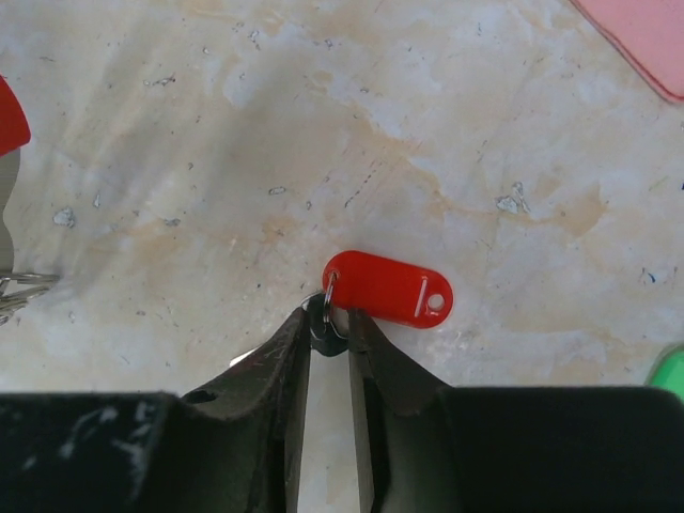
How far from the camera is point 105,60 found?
159 millimetres

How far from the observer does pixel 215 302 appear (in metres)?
0.161

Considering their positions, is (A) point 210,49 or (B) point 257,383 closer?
(B) point 257,383

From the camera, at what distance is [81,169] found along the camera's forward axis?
162 mm

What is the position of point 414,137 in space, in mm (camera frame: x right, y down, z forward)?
(27, -45, 154)

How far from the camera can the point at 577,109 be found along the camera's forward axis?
151mm

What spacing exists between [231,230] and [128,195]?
0.043 metres

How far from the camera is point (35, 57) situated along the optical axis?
0.161m

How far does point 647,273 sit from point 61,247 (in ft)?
0.732

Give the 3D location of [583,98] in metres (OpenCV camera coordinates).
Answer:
(0.088, -0.059, 0.151)

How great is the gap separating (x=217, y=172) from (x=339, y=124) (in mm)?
49

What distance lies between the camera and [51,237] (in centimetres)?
16.3

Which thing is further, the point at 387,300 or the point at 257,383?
the point at 387,300

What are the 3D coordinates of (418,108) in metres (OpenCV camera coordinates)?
(0.028, -0.056, 0.154)

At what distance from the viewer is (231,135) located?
0.158 meters

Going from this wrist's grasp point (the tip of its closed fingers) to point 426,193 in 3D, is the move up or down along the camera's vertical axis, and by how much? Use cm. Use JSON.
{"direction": "up", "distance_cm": 4.5}

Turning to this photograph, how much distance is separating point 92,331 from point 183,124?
8.9 centimetres

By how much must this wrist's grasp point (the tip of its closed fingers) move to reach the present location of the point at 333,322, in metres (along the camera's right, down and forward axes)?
(0.001, 0.003, 0.009)

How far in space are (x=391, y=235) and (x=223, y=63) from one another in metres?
0.091

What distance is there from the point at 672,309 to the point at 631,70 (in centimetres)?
8.9

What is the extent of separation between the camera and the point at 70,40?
6.29 inches

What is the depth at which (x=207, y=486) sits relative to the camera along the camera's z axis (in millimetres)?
38

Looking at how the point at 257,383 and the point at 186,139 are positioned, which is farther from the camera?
the point at 186,139

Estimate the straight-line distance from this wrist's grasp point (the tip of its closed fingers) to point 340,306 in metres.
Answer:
0.008

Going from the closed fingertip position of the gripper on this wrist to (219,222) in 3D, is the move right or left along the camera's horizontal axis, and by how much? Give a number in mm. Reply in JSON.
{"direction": "left", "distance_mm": 43}
